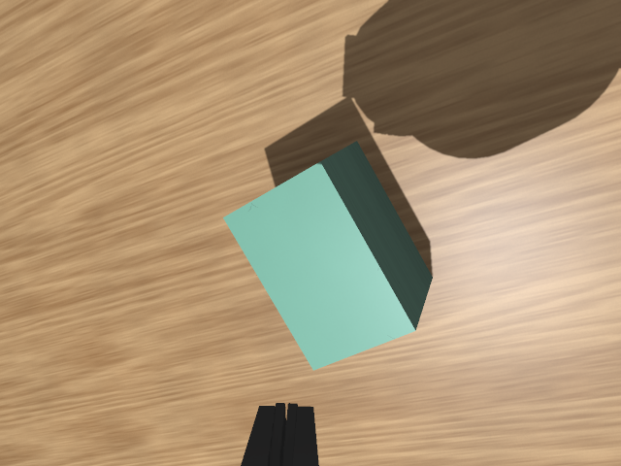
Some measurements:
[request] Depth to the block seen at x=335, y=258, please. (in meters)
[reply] Its depth is about 0.241 meters.
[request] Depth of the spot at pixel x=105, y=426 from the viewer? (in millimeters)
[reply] About 412 millimeters.
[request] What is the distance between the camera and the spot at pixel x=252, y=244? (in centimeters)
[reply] Looks like 25.2 centimeters.
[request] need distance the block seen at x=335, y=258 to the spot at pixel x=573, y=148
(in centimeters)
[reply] Best guess: 12.4 centimeters.
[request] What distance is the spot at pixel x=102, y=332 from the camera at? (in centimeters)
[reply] The depth is 38.5 centimeters.
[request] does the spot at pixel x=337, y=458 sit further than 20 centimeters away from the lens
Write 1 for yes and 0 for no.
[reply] 1
